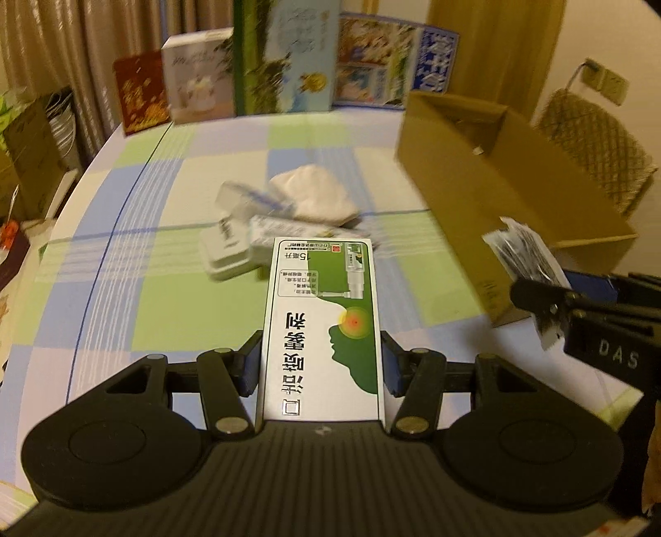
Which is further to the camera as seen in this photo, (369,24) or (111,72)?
(111,72)

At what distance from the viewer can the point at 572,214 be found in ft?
1.15

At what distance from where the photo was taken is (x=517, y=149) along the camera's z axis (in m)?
0.45

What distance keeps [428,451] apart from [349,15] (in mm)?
689

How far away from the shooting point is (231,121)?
56.6 centimetres

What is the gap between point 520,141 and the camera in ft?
1.43

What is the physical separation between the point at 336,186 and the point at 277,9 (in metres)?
0.38

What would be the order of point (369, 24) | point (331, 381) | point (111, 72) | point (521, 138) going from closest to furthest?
point (331, 381) < point (521, 138) < point (369, 24) < point (111, 72)

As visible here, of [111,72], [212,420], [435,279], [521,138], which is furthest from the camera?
[111,72]

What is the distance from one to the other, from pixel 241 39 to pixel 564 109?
90.0 cm

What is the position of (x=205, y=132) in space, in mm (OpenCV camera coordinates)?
(-226, -250, 530)

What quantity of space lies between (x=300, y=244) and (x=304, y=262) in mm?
12

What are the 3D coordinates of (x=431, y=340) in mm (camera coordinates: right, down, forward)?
(108, 78, 288)

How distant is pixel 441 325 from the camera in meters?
0.30

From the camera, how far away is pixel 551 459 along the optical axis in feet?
0.13

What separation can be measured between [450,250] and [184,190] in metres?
0.38

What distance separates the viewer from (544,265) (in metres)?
0.16

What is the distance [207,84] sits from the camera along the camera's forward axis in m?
0.50

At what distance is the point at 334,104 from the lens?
25.08 inches

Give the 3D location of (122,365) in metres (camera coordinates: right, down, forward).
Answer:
(-0.193, 0.100, 0.240)

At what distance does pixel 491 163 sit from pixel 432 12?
429 millimetres

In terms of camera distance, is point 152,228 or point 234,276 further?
point 152,228

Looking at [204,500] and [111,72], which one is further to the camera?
[111,72]
